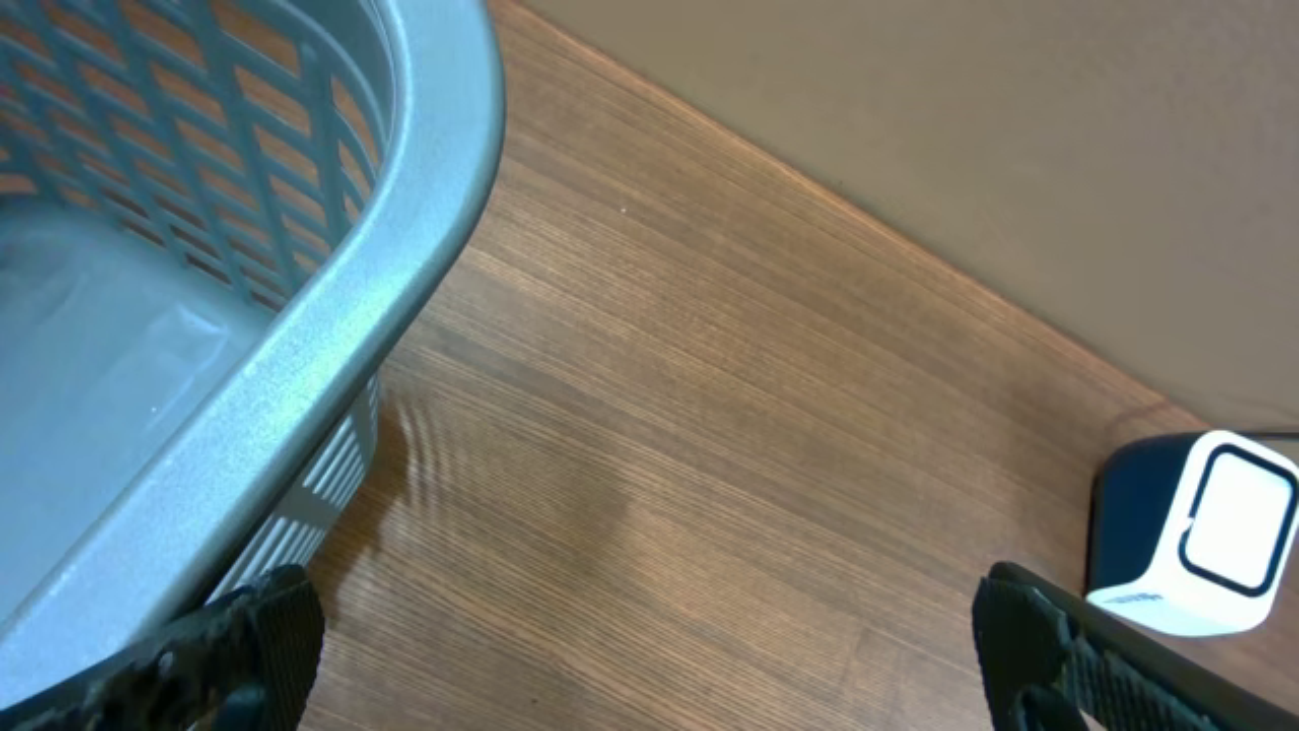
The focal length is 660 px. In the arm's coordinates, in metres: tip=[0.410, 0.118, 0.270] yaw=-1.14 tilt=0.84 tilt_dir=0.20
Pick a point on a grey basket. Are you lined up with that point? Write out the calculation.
Grey basket: at (250, 141)
Going straight down, the gripper lands at: (515, 606)
Gap right in the image ≈ -0.107 m
Gap up in the image ≈ 0.137 m
Image right, in the arm's axes = (cos(yaw), sin(yaw)) = (cos(-1.14), sin(-1.14)) = (0.418, -0.909)
Image up, in the arm's axes = (-sin(yaw), cos(yaw)) = (0.909, 0.418)
Move = gap right · image right + gap up · image up = -0.107 · (0.418, -0.909) + 0.137 · (0.909, 0.418) = (0.080, 0.155) m
Target = tip + move = (0.410, 0.118) + (0.080, 0.155) = (0.490, 0.273) m
Distance to move = √(0.080² + 0.155²) = 0.174 m
Lined up (within 0.02 m)? 0.174 ≥ 0.02, so no
